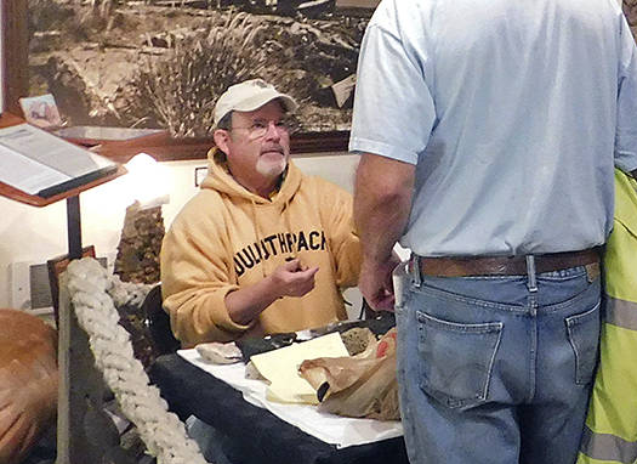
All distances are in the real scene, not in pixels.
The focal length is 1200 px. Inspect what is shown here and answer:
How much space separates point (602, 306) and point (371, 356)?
0.59m

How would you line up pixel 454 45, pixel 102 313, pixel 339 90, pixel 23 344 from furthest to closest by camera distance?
pixel 339 90 → pixel 23 344 → pixel 102 313 → pixel 454 45

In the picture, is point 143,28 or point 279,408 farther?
point 143,28

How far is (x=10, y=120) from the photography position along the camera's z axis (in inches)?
147

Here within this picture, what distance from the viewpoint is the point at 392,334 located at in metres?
2.96

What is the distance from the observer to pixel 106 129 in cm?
455

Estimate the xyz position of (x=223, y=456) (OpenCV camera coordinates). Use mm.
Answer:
(-242, 579, 3223)

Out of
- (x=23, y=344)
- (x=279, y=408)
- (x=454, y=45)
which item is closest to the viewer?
(x=454, y=45)

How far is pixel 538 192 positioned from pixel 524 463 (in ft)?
2.05

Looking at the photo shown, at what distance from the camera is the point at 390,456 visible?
2.62 m

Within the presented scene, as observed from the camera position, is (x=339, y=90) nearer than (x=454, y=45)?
No

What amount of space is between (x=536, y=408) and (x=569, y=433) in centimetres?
9

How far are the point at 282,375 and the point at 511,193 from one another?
84 centimetres

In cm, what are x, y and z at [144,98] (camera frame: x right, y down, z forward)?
(-66, -51, 461)

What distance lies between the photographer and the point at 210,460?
3.27m

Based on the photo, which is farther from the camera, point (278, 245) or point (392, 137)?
point (278, 245)

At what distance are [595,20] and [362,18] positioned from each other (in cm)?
268

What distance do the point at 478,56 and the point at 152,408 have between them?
51.4 inches

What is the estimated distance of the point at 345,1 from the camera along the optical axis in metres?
5.01

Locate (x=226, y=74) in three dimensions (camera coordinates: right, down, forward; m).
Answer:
(-0.36, -0.62, 4.76)

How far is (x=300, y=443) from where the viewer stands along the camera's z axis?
262 cm

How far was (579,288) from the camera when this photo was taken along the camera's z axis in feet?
8.04

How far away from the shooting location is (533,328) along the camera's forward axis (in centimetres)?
240
